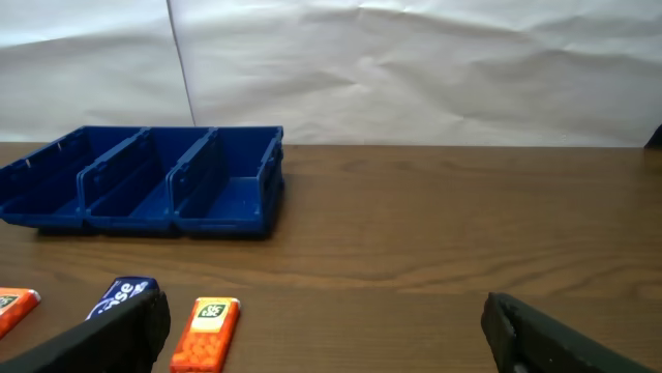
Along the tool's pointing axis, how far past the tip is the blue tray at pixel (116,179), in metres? around 0.282 metres
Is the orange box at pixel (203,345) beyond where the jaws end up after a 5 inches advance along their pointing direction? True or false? false
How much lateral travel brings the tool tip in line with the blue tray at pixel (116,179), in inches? left by 10.2 inches
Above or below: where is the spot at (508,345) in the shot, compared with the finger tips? below
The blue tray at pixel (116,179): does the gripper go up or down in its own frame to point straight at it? down
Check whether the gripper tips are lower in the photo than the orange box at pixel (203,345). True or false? false
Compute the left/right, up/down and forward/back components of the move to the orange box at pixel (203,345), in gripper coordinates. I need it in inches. left by 3.8 inches, then down by 5.8 inches, then forward by 3.6 inches
